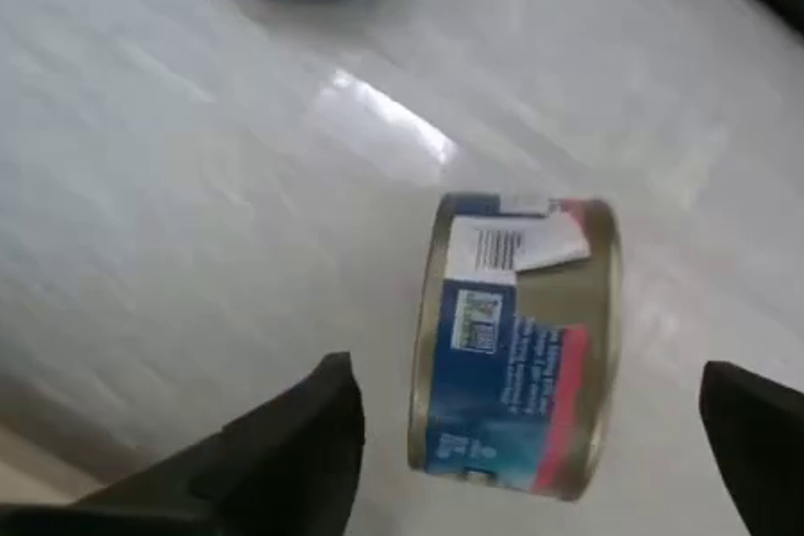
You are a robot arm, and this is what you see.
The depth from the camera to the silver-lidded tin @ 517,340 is 114 mm.
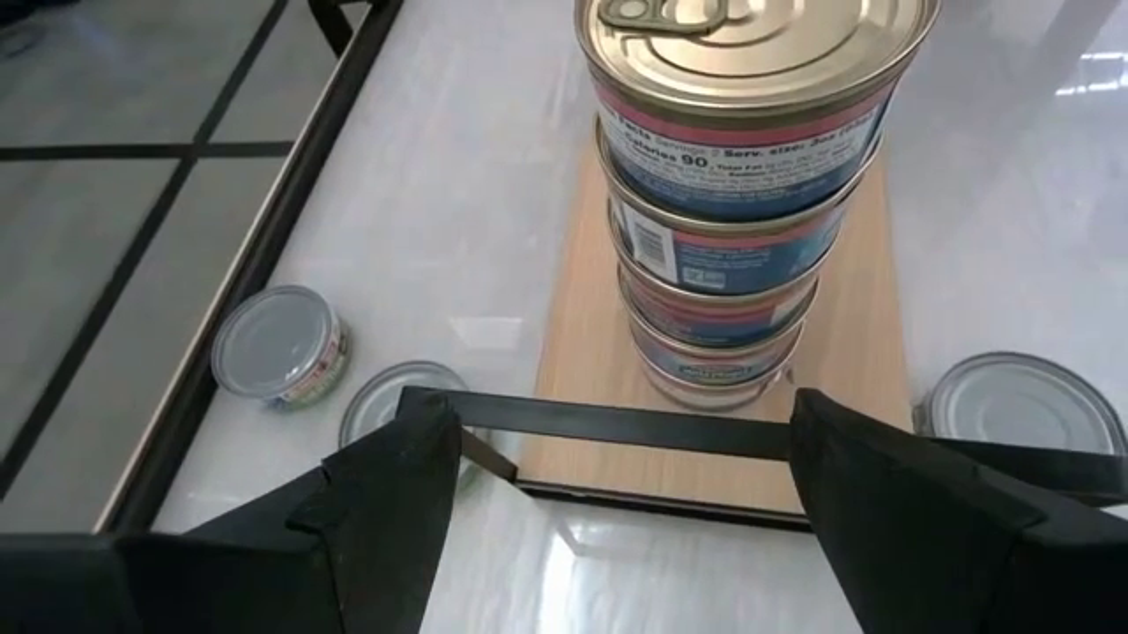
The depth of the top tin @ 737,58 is 134 mm.
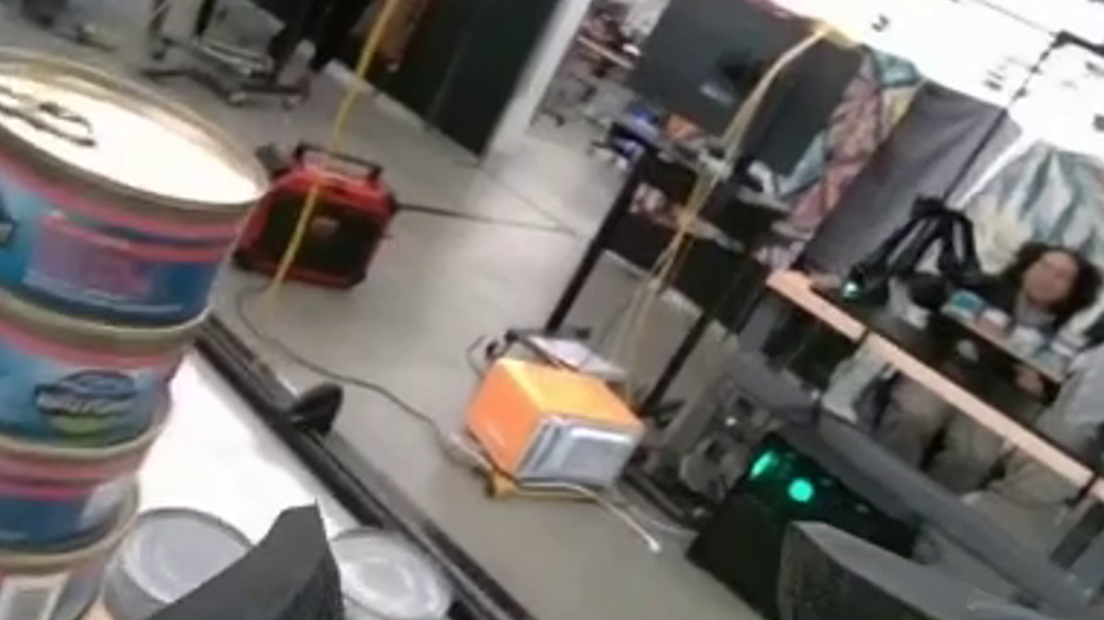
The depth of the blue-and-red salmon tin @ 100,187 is 240 mm.
